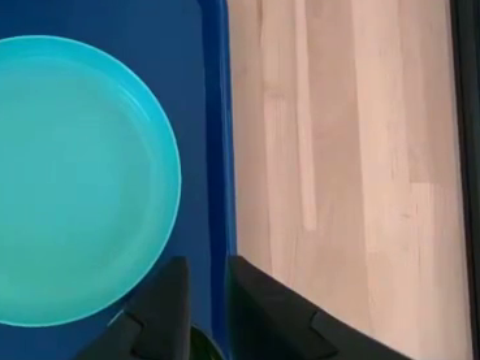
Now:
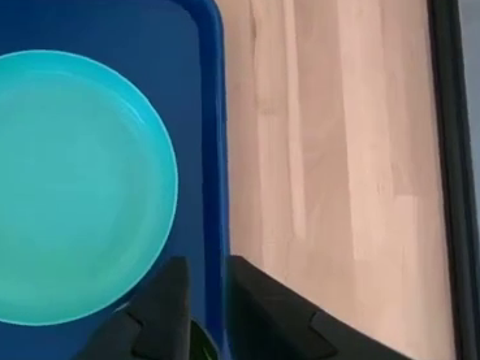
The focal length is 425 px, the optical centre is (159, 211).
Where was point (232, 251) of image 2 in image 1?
[238, 248]
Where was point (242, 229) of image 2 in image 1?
[249, 222]
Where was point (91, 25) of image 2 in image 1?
[87, 7]
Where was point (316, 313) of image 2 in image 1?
on the gripper
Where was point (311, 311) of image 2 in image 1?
on the gripper
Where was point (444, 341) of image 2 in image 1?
[460, 338]
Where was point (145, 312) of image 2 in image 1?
on the gripper
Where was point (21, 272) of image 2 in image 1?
[18, 270]
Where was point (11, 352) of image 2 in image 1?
[10, 353]
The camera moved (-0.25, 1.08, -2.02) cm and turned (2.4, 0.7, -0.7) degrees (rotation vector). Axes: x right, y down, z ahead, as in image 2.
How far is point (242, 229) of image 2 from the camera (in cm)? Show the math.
Same point in image 1: (249, 222)
Lens distortion: small
Corrected for the turn = (249, 222) rotated by (-2.4, -0.7, 0.7) degrees = (244, 241)
Disparity in y = 241 - 229 = 12 px
Pixels from centre = 241 - 211 = 30 px
Depth = (focal length × move down - pixels from centre × move ahead) / disparity = (425 × 1.08 - 30 × (-2.02)) / 12 = (459 - (-60.6)) / 12 = 519.6 / 12 = 43.3 cm
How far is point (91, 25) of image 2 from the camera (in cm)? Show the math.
Same point in image 1: (87, 7)
Lens distortion: small
Corrected for the turn = (87, 7) rotated by (-2.4, -0.7, 0.7) degrees = (85, 27)
Disparity in x = 85 - 91 = -6 px, too small to triangulate
Estimated depth ≈ 43.3 cm
